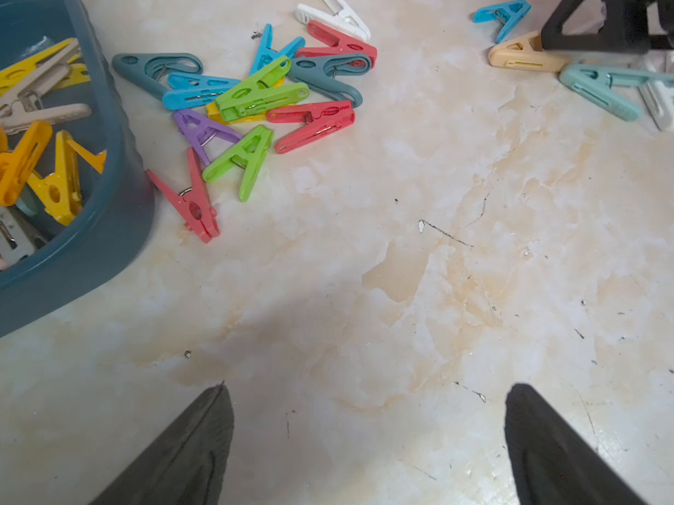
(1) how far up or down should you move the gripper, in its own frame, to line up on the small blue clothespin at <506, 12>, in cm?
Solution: up 8.5
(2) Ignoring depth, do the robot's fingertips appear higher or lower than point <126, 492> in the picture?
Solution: higher
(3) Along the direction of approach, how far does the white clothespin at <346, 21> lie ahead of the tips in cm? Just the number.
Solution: 23.1
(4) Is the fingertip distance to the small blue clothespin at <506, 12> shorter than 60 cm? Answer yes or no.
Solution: yes
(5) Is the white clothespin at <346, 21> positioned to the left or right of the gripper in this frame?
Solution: left
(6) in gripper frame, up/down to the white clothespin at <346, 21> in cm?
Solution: up 8.0
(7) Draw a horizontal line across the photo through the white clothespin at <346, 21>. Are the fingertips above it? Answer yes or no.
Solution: no
